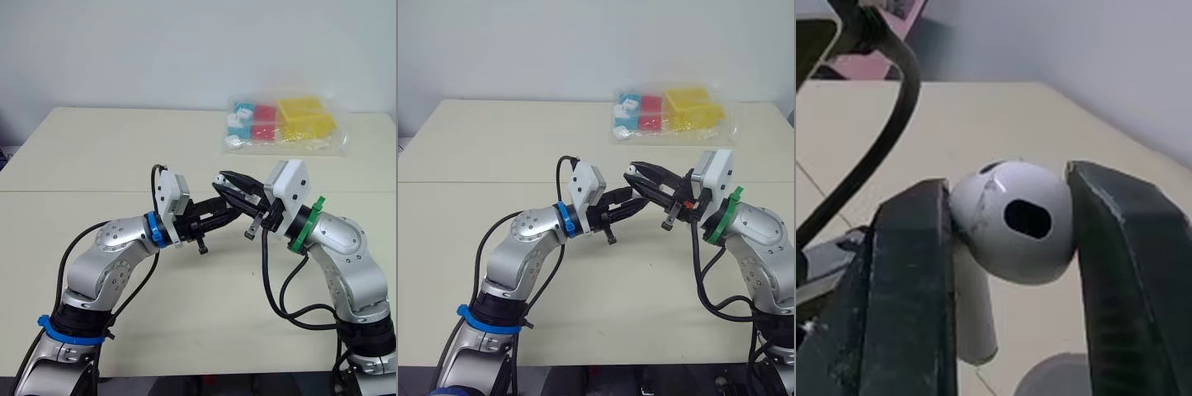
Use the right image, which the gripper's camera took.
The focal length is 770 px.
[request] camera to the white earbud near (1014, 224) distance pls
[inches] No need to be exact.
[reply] Looks like 4 in.
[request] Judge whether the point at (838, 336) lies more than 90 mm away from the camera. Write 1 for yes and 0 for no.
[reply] 0
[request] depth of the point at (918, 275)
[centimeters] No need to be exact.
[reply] The depth is 8 cm.
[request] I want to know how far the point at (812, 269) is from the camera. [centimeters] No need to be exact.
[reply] About 16 cm.
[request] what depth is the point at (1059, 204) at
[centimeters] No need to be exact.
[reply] About 10 cm from the camera.
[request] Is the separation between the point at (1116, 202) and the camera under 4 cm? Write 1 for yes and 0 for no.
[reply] 0
